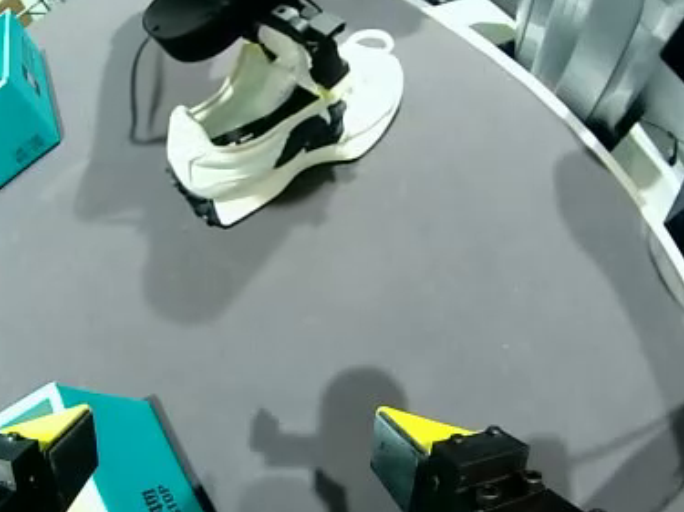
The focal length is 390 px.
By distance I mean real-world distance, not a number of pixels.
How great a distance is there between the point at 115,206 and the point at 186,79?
21.9 cm

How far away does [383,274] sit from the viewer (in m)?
0.360

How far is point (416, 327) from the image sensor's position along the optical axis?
34.1 cm

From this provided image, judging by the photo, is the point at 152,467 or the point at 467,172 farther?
the point at 467,172

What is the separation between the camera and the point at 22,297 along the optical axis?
332mm

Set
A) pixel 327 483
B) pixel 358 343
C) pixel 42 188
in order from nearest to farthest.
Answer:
1. pixel 327 483
2. pixel 358 343
3. pixel 42 188

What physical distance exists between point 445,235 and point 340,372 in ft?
0.553

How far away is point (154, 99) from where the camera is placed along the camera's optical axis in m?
0.457

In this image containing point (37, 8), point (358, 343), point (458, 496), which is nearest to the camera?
point (458, 496)

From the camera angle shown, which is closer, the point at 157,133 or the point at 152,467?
the point at 152,467

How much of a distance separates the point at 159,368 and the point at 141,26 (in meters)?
0.611

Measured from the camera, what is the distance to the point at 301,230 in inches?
14.80

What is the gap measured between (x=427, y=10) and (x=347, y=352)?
580mm

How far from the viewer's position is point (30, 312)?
32.6 centimetres

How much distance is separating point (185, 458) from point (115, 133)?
0.411 m

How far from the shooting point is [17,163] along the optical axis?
39.2 cm

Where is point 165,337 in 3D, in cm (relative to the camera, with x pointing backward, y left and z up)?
(-32.6, 16.3, -7.7)

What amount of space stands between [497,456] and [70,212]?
48.4 centimetres

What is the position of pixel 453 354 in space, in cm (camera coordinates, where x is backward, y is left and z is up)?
(-33.1, -10.3, -8.6)

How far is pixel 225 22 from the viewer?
0.629 feet

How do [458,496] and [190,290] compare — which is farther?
[190,290]

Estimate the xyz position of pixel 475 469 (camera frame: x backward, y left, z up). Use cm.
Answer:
(-6.9, -3.0, -4.3)

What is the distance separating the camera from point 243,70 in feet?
1.091
